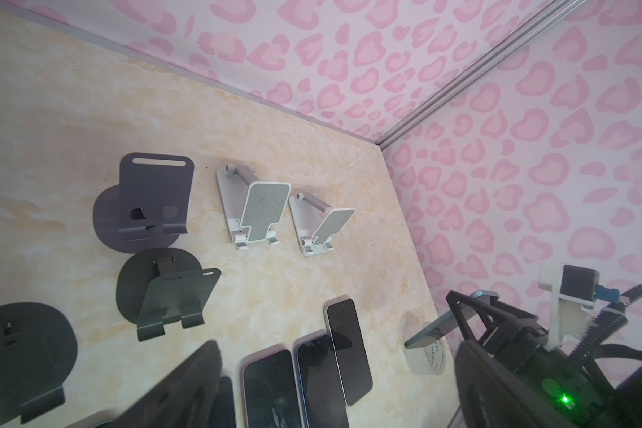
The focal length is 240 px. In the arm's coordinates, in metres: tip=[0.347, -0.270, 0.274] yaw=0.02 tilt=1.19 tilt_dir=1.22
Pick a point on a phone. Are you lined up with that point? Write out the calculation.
Phone: at (318, 372)
Going straight down, the gripper lands at: (170, 373)
Gap right in the image ~ 0.194 m
Gap up in the image ~ 0.006 m
Image right, in the arm's axes = (cos(yaw), sin(yaw)) = (cos(0.02), sin(0.02)) = (1.000, 0.020)
Image up, in the arm's axes = (-sin(yaw), cos(yaw)) = (-0.020, 1.000)
Move = gap right * image right + gap up * image up = 0.194 * (1.000, 0.020) + 0.006 * (-0.020, 1.000) = (0.194, 0.010) m
Target = tip + move = (0.347, -0.270) + (0.194, 0.010) = (0.541, -0.260) m
Length of the move = sqrt(0.194**2 + 0.010**2) = 0.194 m
Lined up (within 0.02 m)? 0.194 >= 0.02, so no
